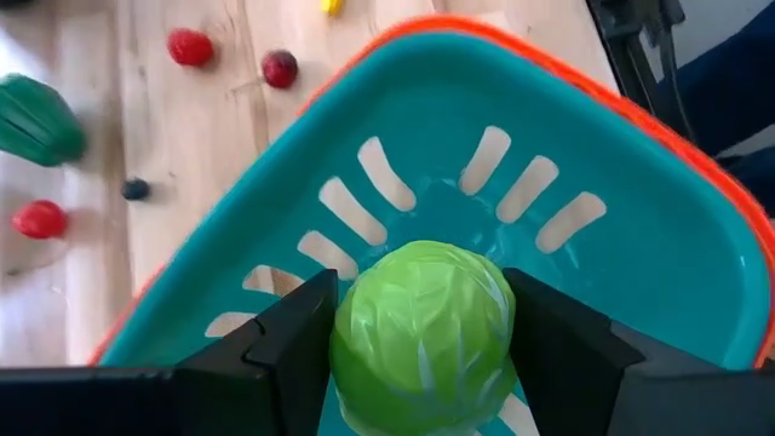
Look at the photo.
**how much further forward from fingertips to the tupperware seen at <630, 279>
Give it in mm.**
64 mm

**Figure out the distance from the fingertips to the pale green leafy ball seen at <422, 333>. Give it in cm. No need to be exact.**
3 cm

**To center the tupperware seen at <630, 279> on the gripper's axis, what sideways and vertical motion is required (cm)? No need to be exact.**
right 10 cm and down 3 cm

